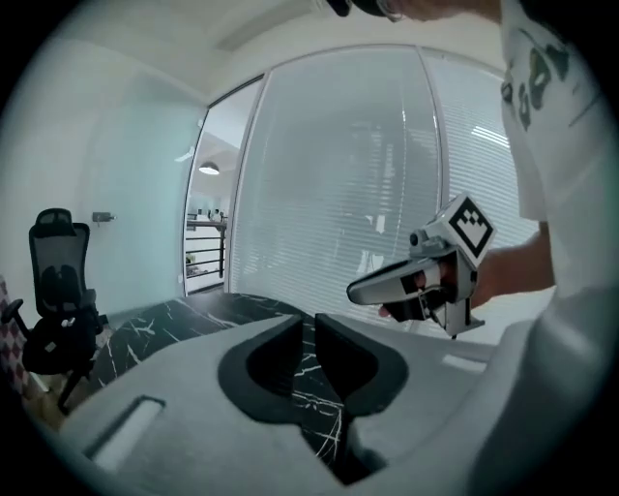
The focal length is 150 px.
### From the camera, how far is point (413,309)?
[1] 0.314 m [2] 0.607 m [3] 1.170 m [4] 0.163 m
4

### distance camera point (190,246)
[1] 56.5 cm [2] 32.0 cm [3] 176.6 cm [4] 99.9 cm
3

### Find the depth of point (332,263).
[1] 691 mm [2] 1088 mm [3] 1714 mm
1

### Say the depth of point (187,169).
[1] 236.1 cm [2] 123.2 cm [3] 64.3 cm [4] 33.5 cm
2

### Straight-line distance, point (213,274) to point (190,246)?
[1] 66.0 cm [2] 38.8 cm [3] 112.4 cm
1

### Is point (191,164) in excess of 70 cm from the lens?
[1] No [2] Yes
2

